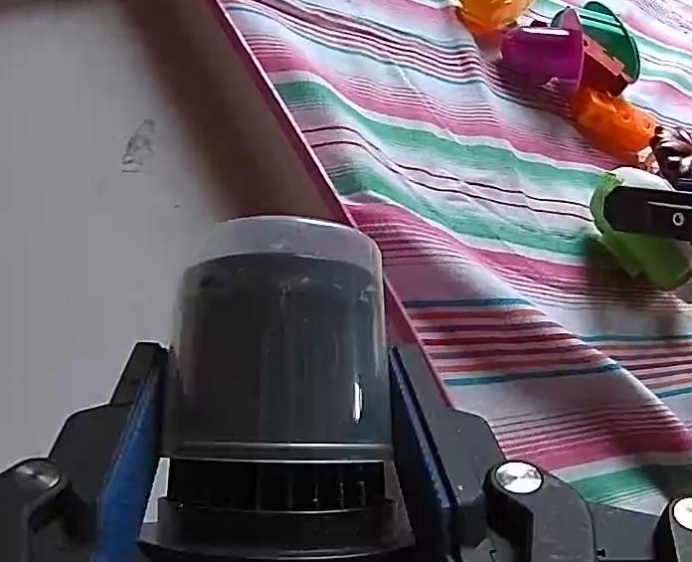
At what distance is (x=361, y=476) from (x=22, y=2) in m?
0.25

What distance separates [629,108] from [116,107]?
30.4 centimetres

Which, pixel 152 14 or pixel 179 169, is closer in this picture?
pixel 179 169

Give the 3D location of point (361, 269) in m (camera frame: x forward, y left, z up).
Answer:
(0.113, -0.003, 0.002)

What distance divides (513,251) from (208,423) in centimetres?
20.2

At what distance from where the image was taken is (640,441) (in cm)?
23.7

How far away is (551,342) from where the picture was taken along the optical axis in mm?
230

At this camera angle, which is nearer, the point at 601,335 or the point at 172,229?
the point at 172,229

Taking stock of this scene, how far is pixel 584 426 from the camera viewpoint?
0.767ft

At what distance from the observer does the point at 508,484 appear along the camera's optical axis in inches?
3.06

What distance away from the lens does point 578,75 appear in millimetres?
325

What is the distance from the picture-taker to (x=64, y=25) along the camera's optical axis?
9.03 inches

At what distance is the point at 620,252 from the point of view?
28.0 cm

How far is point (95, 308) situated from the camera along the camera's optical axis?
0.600ft

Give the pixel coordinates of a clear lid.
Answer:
(278, 349)

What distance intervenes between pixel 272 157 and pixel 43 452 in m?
0.13

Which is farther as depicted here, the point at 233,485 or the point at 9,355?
the point at 9,355

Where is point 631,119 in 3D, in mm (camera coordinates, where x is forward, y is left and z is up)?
(348, -184, 95)
